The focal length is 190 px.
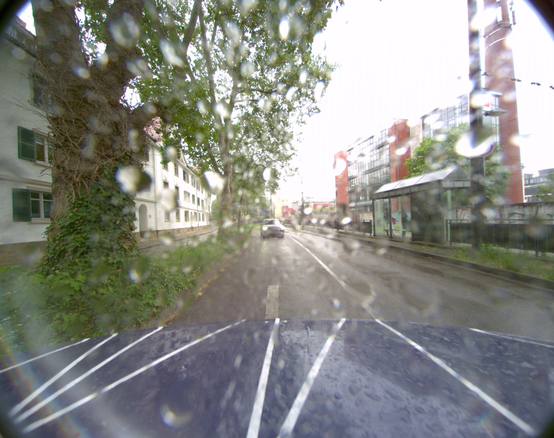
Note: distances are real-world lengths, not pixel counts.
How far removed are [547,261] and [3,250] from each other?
19176 mm

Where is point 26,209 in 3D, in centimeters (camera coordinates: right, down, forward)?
(-1187, -55, 918)

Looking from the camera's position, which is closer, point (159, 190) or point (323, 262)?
point (323, 262)

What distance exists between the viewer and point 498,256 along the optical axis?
5174 mm

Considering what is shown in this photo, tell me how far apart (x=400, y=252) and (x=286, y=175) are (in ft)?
41.2

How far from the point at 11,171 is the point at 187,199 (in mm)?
21561

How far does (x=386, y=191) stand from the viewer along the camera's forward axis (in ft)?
36.4

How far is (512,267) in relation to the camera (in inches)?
181

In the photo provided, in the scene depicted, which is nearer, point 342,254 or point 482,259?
point 482,259

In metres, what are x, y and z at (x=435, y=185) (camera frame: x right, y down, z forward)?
(6.29, -1.44, 7.80)

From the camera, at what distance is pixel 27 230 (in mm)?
9312

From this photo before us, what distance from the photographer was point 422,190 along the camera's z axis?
8399 mm

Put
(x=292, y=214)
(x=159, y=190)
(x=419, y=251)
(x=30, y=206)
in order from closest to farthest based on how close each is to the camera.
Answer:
(x=419, y=251) < (x=30, y=206) < (x=159, y=190) < (x=292, y=214)

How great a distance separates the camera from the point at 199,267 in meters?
5.22

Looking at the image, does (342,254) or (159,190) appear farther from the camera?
(159,190)

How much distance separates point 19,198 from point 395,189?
1829 centimetres

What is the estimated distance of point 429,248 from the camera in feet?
26.3

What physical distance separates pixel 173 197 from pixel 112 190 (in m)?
23.6

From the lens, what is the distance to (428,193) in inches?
318

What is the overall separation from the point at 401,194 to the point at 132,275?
1076cm

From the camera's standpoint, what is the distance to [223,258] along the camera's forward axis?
7253mm

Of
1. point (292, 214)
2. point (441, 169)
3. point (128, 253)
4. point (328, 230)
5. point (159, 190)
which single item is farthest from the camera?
point (292, 214)

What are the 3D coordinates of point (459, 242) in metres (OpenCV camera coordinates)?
(6.54, 0.77, 7.01)
